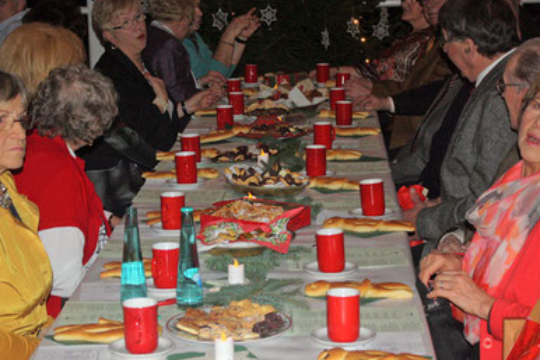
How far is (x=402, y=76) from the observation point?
5.31 meters

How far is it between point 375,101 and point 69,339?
3.07 meters

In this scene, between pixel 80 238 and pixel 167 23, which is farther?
pixel 167 23

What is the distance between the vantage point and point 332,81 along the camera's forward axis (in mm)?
5543

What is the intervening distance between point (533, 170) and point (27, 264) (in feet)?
4.05

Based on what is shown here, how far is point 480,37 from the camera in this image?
10.4 feet

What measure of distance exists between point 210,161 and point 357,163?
55 centimetres

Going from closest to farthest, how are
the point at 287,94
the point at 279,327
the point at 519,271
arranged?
the point at 279,327
the point at 519,271
the point at 287,94

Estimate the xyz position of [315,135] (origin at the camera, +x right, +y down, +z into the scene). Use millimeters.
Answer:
(176, -174, 3666)

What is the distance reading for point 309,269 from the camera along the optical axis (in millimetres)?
2165

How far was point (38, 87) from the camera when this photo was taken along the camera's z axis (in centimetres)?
294

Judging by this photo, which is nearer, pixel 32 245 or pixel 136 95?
pixel 32 245

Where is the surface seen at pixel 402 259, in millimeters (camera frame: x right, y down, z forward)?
(317, 191, 2259)

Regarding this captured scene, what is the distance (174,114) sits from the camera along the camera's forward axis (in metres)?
4.83

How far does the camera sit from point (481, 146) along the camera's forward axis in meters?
2.90

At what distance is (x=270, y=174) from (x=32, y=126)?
75 cm

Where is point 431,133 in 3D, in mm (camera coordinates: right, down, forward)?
(661, -189, 3878)

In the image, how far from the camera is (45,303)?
2405mm

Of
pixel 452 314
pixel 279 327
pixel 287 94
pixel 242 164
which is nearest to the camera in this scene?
pixel 279 327

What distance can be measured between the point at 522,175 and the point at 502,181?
71 millimetres

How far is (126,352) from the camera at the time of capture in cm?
170

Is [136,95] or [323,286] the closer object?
[323,286]

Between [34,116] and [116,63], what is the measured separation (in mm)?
1429
